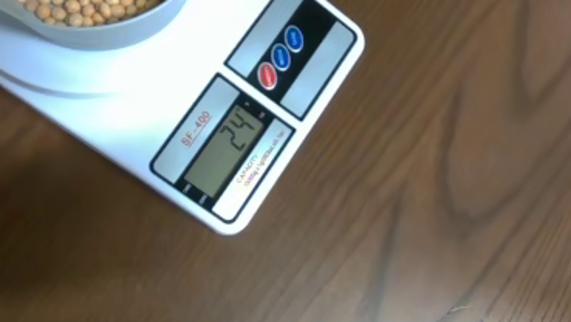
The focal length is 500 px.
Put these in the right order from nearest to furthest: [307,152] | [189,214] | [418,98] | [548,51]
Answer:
[189,214] < [307,152] < [418,98] < [548,51]

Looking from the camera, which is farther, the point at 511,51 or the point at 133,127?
the point at 511,51

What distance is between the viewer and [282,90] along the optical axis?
29.5 centimetres

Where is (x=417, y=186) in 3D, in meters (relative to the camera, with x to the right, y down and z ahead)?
(0.081, 0.016, 0.313)

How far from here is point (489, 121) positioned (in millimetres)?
332

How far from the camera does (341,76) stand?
1.004ft

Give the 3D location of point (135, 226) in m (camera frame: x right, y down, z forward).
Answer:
(-0.084, 0.037, 0.280)

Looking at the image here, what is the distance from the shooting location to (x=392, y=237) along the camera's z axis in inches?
11.89

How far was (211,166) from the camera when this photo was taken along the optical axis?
0.905 feet

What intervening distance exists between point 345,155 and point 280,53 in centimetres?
7.2

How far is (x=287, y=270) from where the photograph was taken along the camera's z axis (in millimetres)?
287

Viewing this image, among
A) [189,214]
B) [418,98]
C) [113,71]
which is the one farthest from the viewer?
[418,98]

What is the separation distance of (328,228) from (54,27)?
0.581 feet

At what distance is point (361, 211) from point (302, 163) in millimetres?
46

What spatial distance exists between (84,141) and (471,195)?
0.232 metres

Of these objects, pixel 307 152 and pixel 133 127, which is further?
pixel 307 152

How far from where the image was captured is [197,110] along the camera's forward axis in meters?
0.279

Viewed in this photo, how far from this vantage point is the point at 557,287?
1.022 feet

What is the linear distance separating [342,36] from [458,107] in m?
0.090

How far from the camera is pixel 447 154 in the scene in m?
0.322

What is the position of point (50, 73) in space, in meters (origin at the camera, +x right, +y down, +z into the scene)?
(-0.120, -0.044, 0.257)

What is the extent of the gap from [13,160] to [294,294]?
0.576ft
